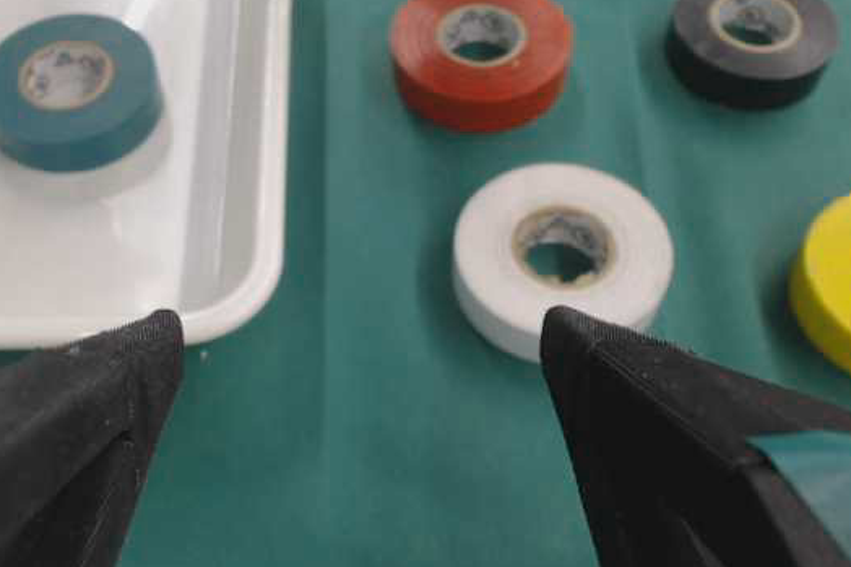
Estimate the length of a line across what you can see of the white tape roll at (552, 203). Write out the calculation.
Actual span: about 7.8 cm
Opposite edges: (455, 284), (665, 225)
Span in the image = sqrt((665 - 455)^2 + (284 - 225)^2) = 218 px
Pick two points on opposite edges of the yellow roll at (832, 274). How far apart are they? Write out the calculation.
Actual span: about 5.8 cm
Opposite edges: (832, 203), (832, 359)
Span in the image = 359 - 203 = 156 px
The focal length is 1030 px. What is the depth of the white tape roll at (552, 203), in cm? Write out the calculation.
Distance from the camera = focal length * actual span / span in the image = 1030 * 7.8 / 218 = 36.9 cm
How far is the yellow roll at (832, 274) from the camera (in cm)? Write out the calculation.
Distance from the camera = focal length * actual span / span in the image = 1030 * 5.8 / 156 = 38.3 cm
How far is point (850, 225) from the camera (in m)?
0.37
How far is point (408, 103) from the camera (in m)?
0.42
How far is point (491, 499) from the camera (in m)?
0.33
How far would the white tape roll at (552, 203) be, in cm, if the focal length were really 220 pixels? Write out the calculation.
Distance from the camera = focal length * actual span / span in the image = 220 * 7.8 / 218 = 7.9 cm
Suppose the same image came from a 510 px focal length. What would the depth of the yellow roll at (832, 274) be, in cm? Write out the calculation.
Distance from the camera = focal length * actual span / span in the image = 510 * 5.8 / 156 = 19.0 cm
